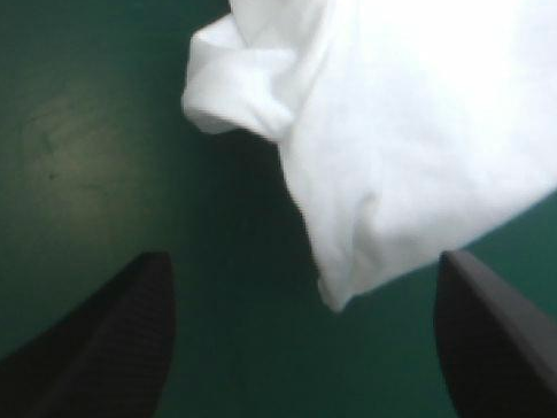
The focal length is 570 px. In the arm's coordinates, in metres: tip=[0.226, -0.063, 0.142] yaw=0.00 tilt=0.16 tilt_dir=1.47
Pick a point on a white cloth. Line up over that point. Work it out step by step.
White cloth: at (438, 53)
Going straight down, the gripper lands at: (309, 264)
Gap right in the picture: about 0.034 m
Gap up in the picture: about 0.047 m
Picture right, in the arm's axes = (cos(yaw), sin(yaw)) = (cos(0.00), sin(0.00)) = (1.000, 0.000)
Picture up, in the arm's axes = (-sin(yaw), cos(yaw)) = (0.000, 1.000)
Move = gap right * picture right + gap up * picture up = 0.034 * (1.000, 0.000) + 0.047 * (0.000, 1.000) = (0.034, 0.047) m
Target = tip + move = (0.226, -0.063) + (0.034, 0.047) = (0.260, -0.016) m
Distance to move = sqrt(0.034^2 + 0.047^2) = 0.058 m
Lined up already (within 0.02 m)? 0.058 >= 0.02, so no
